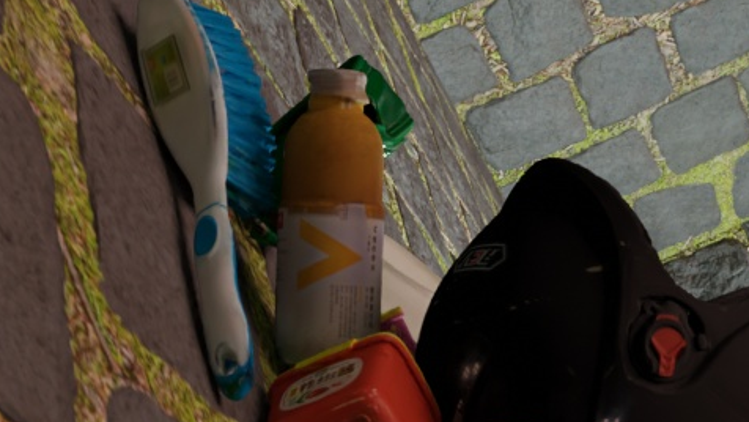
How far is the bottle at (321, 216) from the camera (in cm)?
91.7
